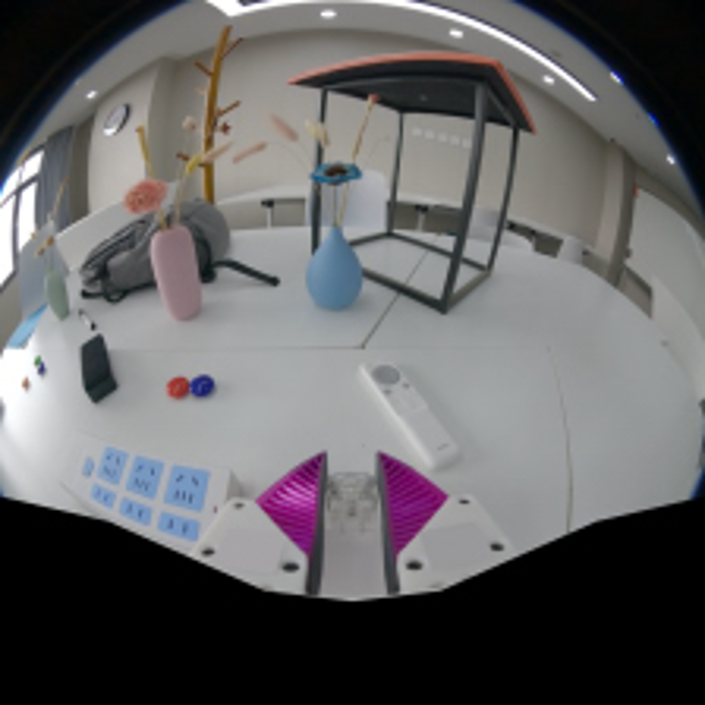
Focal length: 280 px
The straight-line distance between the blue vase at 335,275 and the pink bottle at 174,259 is 250 millimetres.
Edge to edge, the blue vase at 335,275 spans 81 millimetres.
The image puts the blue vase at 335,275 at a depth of 395 millimetres.
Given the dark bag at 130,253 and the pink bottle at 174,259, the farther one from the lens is the dark bag.
